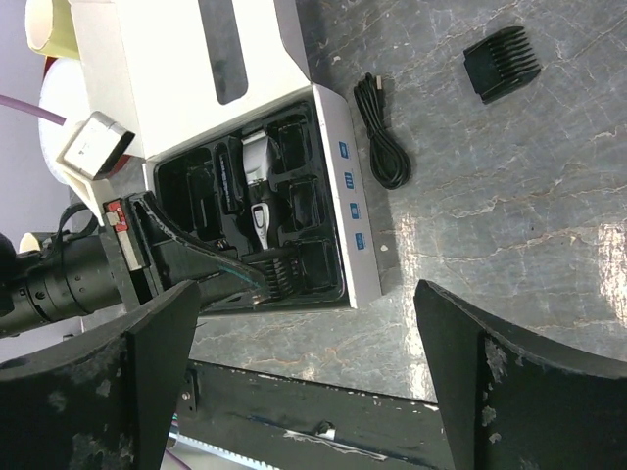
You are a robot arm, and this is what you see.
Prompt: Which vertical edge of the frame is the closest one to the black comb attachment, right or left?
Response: right

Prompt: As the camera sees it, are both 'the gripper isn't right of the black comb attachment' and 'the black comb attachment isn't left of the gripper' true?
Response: yes

